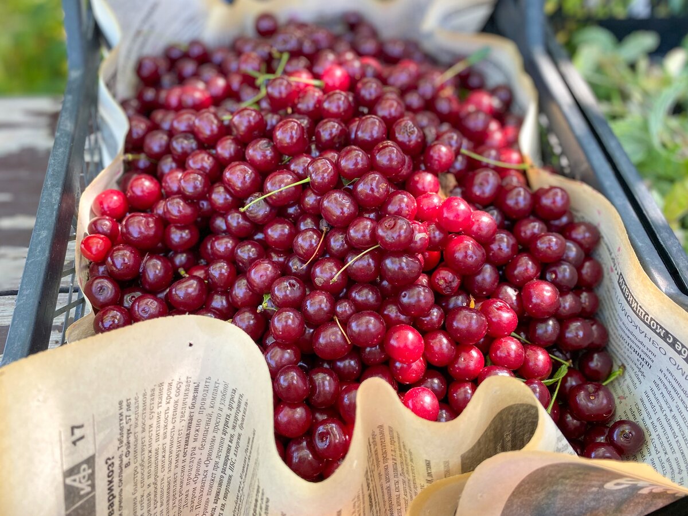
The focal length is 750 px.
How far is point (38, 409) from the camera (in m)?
0.264
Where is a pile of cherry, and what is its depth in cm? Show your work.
Location: (353, 233)
Edge pixels: (130, 121), (642, 430)
Size in the image = sqrt((642 - 130)^2 + (430 - 121)^2) = 598 px
Actual size ≈ 27.3 cm
Distance from the camera = focal length * actual size / size in the image = 750 * 27.3 / 598 = 34.2 cm
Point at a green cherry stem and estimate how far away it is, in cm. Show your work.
Location: (274, 192)
Edge pixels: (238, 209), (309, 178)
Size in the image = sqrt((309 - 238)^2 + (209 - 178)^2) = 77 px
Actual size ≈ 3.4 cm
Distance from the camera = focal length * actual size / size in the image = 750 * 3.4 / 77 = 33.1 cm
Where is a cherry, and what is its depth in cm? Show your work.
Location: (591, 402)
Edge pixels: (567, 395), (614, 408)
Size in the image = sqrt((614 - 567)^2 + (408 - 395)^2) = 49 px
Actual size ≈ 2.1 cm
Distance from the camera = focal length * actual size / size in the image = 750 * 2.1 / 49 = 32.1 cm
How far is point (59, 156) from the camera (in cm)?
34.9
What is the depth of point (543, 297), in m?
0.329
